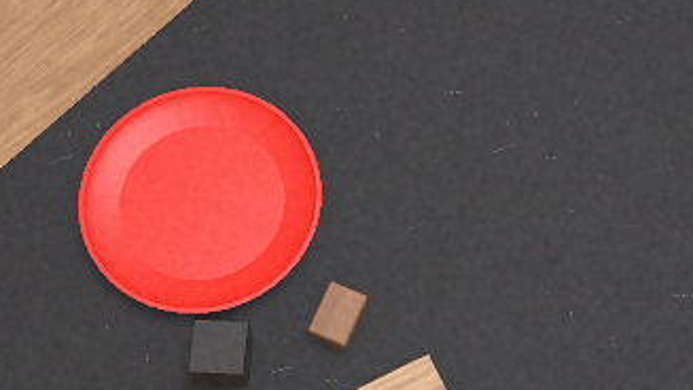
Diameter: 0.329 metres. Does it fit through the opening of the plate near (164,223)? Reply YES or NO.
NO.
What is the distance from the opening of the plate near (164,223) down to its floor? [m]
~0.010 metres.
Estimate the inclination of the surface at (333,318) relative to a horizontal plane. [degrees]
~0°.
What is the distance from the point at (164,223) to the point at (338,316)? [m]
~0.147 metres.
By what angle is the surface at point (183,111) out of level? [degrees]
~19°.
